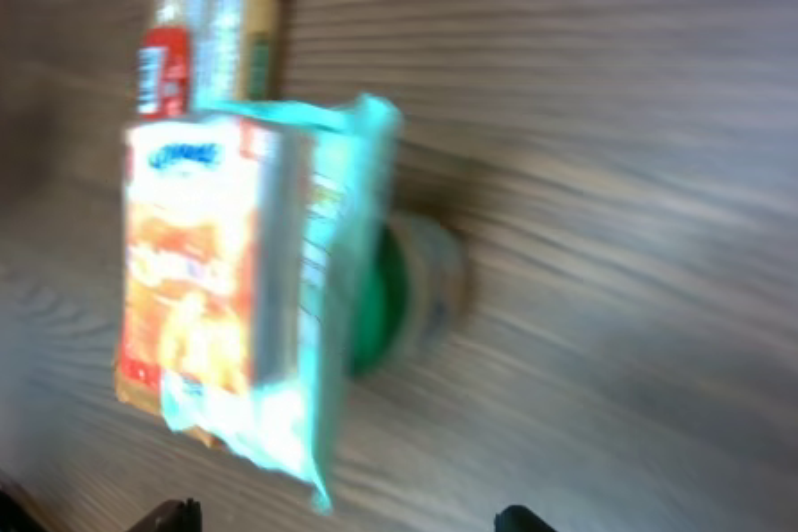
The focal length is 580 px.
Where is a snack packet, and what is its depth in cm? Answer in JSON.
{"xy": [256, 176], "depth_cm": 14.9}
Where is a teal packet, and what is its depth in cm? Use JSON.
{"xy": [288, 432], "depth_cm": 18.7}
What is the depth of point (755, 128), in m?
0.196
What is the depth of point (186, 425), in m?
0.224
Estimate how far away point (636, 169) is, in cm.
21.7
